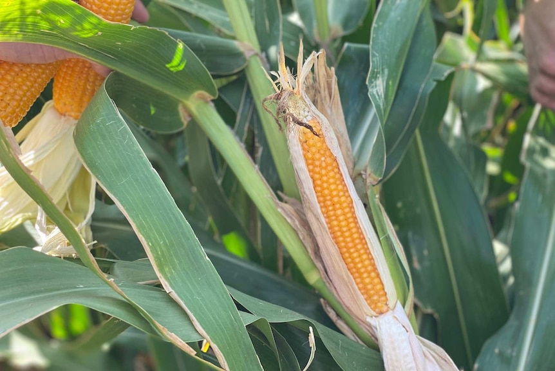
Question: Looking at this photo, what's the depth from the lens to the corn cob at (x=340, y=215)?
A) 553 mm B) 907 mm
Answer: A

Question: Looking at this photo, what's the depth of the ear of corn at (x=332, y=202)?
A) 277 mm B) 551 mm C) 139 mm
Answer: B

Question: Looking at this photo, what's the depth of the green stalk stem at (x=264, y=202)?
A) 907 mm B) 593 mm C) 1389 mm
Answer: B

